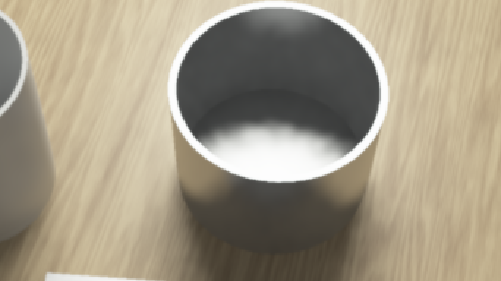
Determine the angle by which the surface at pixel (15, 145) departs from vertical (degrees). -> 0
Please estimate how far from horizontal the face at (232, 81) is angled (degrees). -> 89
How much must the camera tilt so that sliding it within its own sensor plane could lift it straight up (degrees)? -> 58
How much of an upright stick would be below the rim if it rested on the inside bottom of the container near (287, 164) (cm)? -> 6
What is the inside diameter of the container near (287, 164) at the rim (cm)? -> 9
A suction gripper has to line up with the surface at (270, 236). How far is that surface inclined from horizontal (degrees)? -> 89
